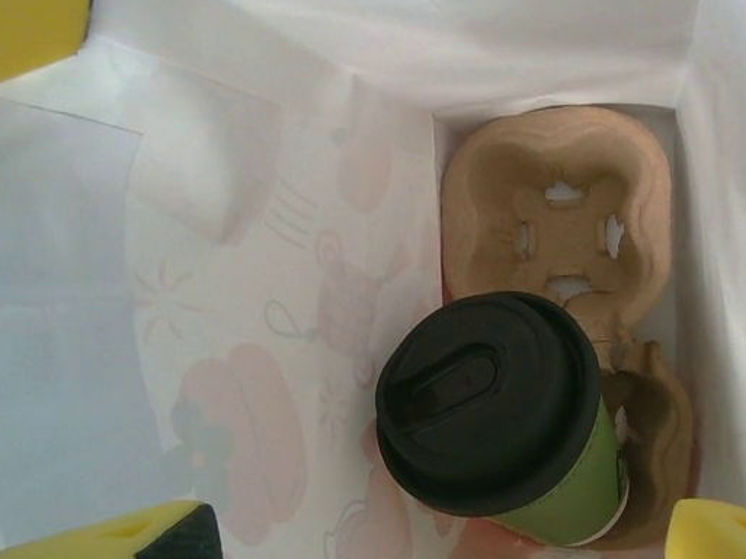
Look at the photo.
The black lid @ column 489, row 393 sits 0.202 metres from the camera.
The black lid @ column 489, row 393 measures 0.080 metres across.
